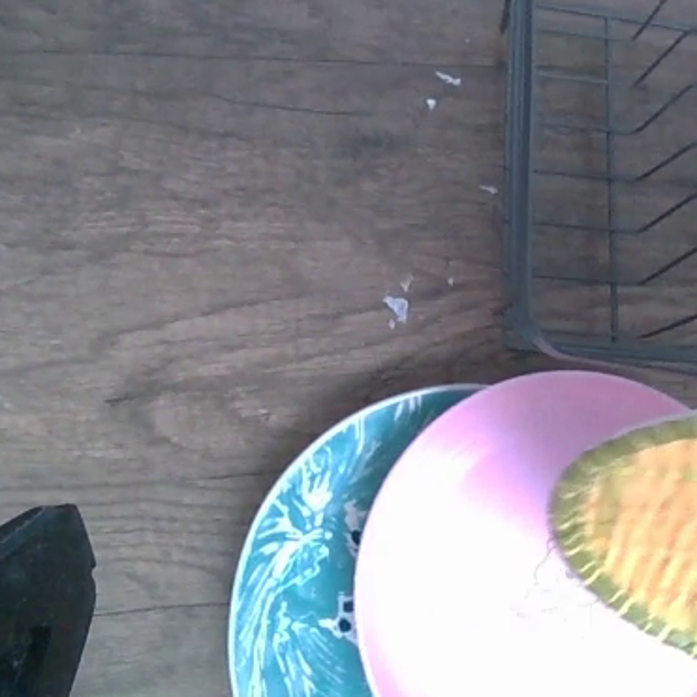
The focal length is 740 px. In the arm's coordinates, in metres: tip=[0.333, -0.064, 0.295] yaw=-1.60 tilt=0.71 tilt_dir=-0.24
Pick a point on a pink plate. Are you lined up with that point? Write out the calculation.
Pink plate: pixel (480, 628)
Spot straight below the gripper: (333, 491)
Error right in the picture ≈ 0.068 m
Error up in the picture ≈ -0.062 m
Picture right, in the arm's axes = (cos(yaw), sin(yaw)) = (cos(-1.60), sin(-1.60)) = (-0.029, -1.000)
Picture up, in the arm's axes = (-sin(yaw), cos(yaw)) = (1.000, -0.029)
Move = error right × picture right + error up × picture up = 0.068 × (-0.029, -1.000) + (-0.062) × (1.000, -0.029) = (-0.064, -0.066) m
Target = tip + move = (0.333, -0.064) + (-0.064, -0.066) = (0.269, -0.130) m
Length of the move = √((-0.064)² + (-0.066)²) = 0.092 m
Lined up (within 0.02 m)? 0.092 ≥ 0.02, so no
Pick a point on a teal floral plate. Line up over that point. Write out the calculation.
Teal floral plate: pixel (292, 632)
Spot straight below the gripper: (333, 491)
Error right in the picture ≈ -0.017 m
Error up in the picture ≈ -0.062 m
Picture right, in the arm's axes = (cos(yaw), sin(yaw)) = (cos(-1.60), sin(-1.60)) = (-0.029, -1.000)
Picture up, in the arm's axes = (-sin(yaw), cos(yaw)) = (1.000, -0.029)
Move = error right × picture right + error up × picture up = -0.017 × (-0.029, -1.000) + (-0.062) × (1.000, -0.029) = (-0.062, 0.019) m
Target = tip + move = (0.333, -0.064) + (-0.062, 0.019) = (0.271, -0.045) m
Length of the move = √((-0.062)² + 0.019²) = 0.065 m
Lined up before moving (within 0.02 m)? 0.065 ≥ 0.02, so no
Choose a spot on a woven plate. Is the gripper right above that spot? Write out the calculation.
Woven plate: pixel (667, 510)
Spot straight below the gripper: (333, 491)
Error right in the picture ≈ 0.099 m
Error up in the picture ≈ -0.004 m
Picture right, in the arm's axes = (cos(yaw), sin(yaw)) = (cos(-1.60), sin(-1.60)) = (-0.029, -1.000)
Picture up, in the arm's axes = (-sin(yaw), cos(yaw)) = (1.000, -0.029)
Move = error right × picture right + error up × picture up = 0.099 × (-0.029, -1.000) + (-0.004) × (1.000, -0.029) = (-0.007, -0.099) m
Target = tip + move = (0.333, -0.064) + (-0.007, -0.099) = (0.326, -0.163) m
Length of the move = √((-0.007)² + (-0.099)²) = 0.099 m
Lined up (within 0.02 m)? 0.099 ≥ 0.02, so no
